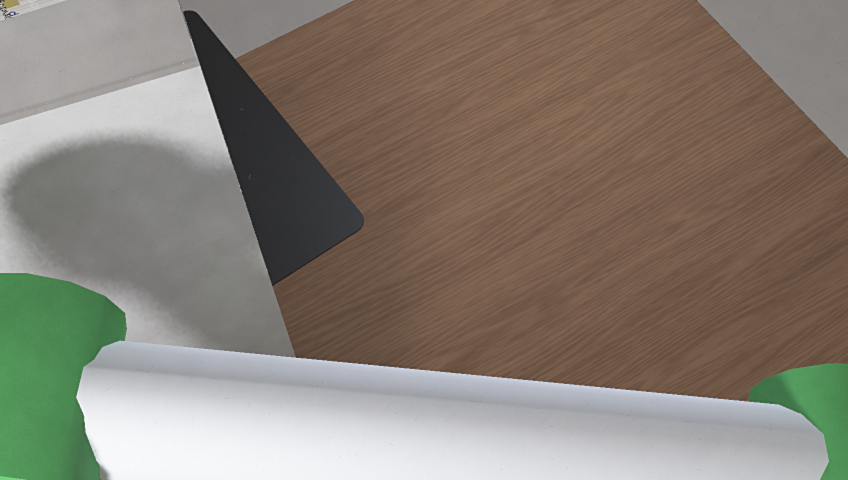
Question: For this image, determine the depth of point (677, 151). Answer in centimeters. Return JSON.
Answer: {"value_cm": 143.1}

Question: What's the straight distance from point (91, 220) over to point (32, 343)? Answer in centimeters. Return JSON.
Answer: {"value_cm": 20.3}

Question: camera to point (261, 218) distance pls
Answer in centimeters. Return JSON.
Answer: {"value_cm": 139.9}

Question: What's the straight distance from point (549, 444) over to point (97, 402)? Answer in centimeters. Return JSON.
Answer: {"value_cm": 26.4}

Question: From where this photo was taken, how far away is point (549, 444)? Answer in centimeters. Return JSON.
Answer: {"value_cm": 68.6}

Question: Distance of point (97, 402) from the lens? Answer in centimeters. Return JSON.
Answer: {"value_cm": 62.4}

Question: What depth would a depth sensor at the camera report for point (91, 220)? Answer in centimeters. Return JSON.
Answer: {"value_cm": 80.6}

